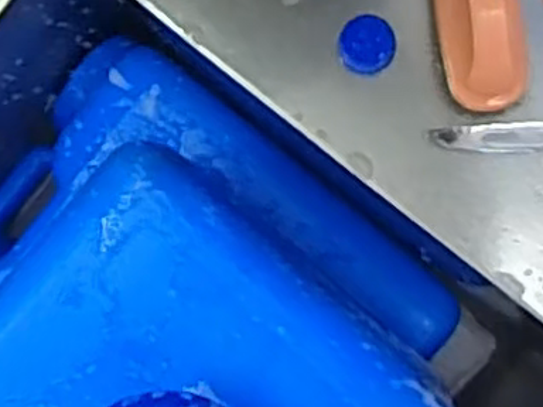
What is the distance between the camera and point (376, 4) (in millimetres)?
644

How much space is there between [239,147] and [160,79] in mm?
95

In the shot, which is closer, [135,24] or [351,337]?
[351,337]

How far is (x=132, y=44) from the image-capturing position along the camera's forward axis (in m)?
0.845

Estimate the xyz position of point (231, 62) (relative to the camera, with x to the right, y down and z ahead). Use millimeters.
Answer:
(-30, -102, 655)

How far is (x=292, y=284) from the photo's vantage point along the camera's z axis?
2.036 ft

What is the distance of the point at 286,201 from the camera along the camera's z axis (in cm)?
78.3

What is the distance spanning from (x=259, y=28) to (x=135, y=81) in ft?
0.619

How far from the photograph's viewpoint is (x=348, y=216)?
78.9cm

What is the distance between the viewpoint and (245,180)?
2.546 feet

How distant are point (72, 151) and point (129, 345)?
0.839 ft

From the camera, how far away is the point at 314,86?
0.648 metres

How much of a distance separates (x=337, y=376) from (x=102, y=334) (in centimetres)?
16.3

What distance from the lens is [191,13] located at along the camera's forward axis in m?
0.657

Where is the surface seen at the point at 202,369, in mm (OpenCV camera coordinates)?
(-47, 114, 612)

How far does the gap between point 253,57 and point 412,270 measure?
25.0cm

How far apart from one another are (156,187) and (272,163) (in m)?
0.189

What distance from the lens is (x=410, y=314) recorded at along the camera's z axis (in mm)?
781

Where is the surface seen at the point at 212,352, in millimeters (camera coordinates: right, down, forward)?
(-40, 102, 613)
